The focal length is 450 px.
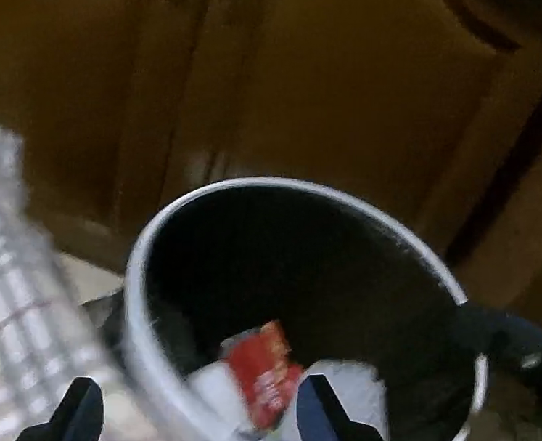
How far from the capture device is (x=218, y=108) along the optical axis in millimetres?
609

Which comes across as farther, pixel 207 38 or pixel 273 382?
pixel 207 38

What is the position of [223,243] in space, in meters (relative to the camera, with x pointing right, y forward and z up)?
(-0.031, 0.291, -0.015)

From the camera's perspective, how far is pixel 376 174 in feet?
2.084

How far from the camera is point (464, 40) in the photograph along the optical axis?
0.505 m

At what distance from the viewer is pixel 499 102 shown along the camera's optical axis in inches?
21.26

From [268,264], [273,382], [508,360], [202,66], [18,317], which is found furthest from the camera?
[202,66]

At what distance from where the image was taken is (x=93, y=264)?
831mm

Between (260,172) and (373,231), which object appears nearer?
(373,231)

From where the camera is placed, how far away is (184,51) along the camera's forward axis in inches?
22.24

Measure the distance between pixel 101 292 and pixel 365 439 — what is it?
0.795 metres

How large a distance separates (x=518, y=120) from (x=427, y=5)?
0.199 meters

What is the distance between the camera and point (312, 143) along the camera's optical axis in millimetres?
622

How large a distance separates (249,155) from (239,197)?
0.372 metres

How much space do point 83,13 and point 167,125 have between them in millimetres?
208

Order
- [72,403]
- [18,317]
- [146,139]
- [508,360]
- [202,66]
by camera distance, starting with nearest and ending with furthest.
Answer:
1. [72,403]
2. [508,360]
3. [18,317]
4. [202,66]
5. [146,139]

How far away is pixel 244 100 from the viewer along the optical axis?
59.9cm

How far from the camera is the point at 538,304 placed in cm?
56.4

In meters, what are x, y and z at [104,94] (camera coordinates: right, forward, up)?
(-0.240, 0.616, 0.192)

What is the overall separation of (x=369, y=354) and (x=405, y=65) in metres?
0.385

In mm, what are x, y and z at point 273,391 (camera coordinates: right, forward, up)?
(4, 289, -115)

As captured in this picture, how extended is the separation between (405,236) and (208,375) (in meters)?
0.161
